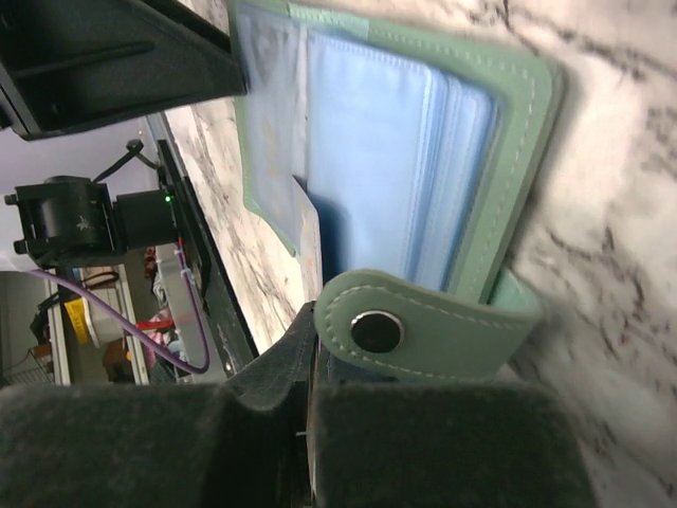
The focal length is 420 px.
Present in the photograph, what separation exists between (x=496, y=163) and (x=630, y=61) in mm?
26

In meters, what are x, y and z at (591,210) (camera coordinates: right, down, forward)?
(0.044, -0.008, 0.073)

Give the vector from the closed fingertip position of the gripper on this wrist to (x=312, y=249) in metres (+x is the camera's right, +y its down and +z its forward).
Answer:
(-0.005, -0.022, 0.002)

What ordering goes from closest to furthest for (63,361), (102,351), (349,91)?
(349,91)
(63,361)
(102,351)

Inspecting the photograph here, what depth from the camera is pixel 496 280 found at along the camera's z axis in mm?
92

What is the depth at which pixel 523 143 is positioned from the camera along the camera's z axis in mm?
77

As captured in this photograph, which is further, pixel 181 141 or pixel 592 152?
pixel 181 141

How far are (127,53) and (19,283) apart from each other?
2.694 m

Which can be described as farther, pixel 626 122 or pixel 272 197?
pixel 272 197

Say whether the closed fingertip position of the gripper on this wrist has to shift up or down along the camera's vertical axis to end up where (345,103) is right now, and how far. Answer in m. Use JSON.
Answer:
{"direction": "up", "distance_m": 0.063}

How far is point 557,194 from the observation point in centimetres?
7.8

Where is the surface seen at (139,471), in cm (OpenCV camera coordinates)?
(-1.4, 1.5, 2.9)

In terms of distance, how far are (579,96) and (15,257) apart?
45.2 centimetres

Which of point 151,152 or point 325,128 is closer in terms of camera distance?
point 325,128

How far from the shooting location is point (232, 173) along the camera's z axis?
0.891 ft

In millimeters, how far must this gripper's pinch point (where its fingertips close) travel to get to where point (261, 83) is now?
94

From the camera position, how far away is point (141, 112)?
0.168 m

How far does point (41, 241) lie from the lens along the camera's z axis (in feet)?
1.229

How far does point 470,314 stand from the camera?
76 mm

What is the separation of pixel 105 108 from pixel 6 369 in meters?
2.585

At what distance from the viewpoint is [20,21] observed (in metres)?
0.146

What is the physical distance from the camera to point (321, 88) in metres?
0.125

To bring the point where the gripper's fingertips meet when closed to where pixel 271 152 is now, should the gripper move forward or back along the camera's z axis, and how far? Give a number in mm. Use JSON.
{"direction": "forward", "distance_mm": 29}

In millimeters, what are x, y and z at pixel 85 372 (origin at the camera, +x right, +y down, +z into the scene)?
(-1388, 622, 2217)

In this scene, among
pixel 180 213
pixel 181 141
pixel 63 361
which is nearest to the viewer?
pixel 181 141

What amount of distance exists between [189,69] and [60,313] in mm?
2469

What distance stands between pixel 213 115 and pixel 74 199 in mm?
206
